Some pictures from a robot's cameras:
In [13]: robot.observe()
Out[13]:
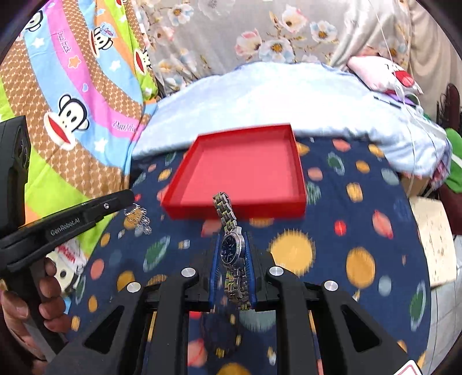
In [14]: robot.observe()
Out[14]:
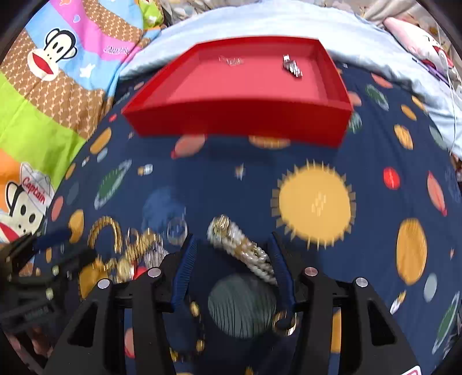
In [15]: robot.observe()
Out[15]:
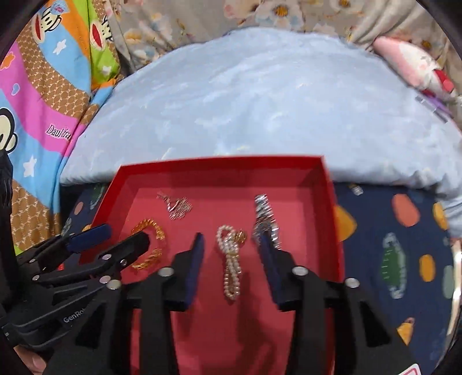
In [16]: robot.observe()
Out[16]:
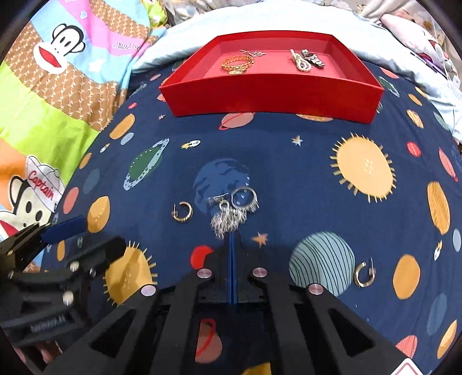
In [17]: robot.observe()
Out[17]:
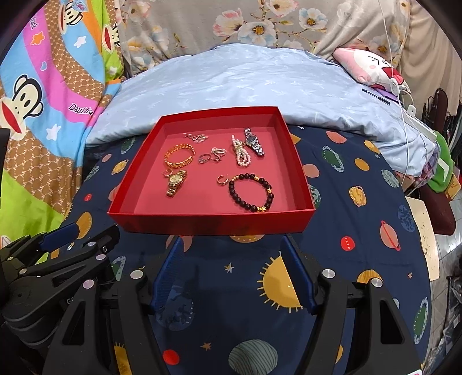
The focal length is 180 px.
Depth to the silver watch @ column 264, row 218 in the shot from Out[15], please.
around 0.169m

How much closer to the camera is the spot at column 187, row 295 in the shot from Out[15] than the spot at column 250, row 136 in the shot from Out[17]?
0.244m

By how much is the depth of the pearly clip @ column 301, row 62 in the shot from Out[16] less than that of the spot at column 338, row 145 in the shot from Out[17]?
0.089m

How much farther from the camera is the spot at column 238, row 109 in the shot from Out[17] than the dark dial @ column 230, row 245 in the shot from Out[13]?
0.210m

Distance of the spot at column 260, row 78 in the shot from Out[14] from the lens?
around 0.225m

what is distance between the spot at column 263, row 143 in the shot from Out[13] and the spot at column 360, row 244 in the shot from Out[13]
around 0.322m

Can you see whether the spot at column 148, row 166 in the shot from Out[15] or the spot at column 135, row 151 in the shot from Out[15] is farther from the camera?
the spot at column 135, row 151 in the shot from Out[15]

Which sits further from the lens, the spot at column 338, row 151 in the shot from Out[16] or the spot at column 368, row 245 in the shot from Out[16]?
the spot at column 338, row 151 in the shot from Out[16]

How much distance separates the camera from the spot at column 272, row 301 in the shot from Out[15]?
around 0.132m

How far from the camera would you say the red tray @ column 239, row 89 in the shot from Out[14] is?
around 0.217m

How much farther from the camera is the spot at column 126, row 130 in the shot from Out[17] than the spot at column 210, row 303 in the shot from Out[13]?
0.291m

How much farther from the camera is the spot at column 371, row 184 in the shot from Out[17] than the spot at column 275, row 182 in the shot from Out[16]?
0.100m

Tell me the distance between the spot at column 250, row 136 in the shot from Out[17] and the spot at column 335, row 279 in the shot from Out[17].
around 0.285m

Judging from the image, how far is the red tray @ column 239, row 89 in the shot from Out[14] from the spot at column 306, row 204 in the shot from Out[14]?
around 0.182m

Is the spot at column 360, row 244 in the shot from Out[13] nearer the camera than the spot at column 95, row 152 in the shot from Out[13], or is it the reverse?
the spot at column 360, row 244 in the shot from Out[13]

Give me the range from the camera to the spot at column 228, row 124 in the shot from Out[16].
around 0.179m

